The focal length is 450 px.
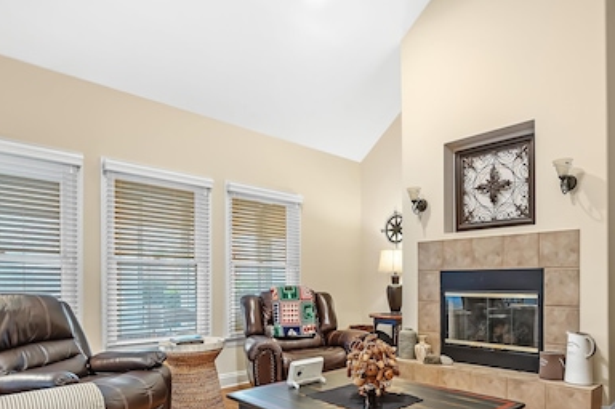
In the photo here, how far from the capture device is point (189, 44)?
4.17 m

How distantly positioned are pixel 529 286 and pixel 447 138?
1.62 metres

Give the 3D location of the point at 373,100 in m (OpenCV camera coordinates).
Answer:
(0.82, -1.21, 5.41)

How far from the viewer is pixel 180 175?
4.52 m

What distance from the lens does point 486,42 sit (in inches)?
164

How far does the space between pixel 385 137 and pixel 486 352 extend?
10.1ft

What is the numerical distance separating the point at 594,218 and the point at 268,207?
10.8 ft

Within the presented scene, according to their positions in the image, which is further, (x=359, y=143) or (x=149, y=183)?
(x=359, y=143)

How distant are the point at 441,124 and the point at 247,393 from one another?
320cm

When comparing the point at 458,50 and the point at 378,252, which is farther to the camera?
the point at 378,252

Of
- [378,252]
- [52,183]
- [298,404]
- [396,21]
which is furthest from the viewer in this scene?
[378,252]

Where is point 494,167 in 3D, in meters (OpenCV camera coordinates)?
(1.73, -0.33, 4.04)

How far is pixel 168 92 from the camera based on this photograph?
14.6 ft

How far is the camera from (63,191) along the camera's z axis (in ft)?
13.0

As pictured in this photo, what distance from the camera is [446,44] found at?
448cm

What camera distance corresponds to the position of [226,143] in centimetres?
492

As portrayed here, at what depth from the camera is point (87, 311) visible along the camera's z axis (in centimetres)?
391

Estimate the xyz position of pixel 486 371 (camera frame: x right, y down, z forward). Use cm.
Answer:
(154, 143, 358)

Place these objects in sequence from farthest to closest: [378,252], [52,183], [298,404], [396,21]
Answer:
[378,252], [396,21], [52,183], [298,404]

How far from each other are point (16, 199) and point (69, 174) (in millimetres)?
421

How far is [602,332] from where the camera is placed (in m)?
3.07

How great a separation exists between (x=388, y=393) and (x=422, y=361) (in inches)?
75.0

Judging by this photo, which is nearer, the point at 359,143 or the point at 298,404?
the point at 298,404
